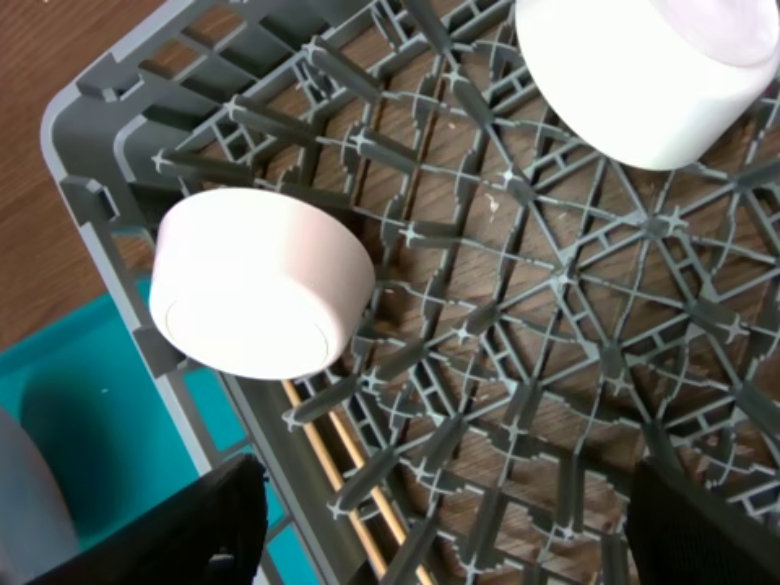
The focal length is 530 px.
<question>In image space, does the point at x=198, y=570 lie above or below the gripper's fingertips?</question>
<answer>below</answer>
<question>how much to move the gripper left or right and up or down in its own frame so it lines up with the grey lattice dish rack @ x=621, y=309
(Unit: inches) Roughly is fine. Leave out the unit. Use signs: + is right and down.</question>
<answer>[4, 3]</answer>
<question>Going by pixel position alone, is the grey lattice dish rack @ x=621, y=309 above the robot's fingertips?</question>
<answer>yes</answer>
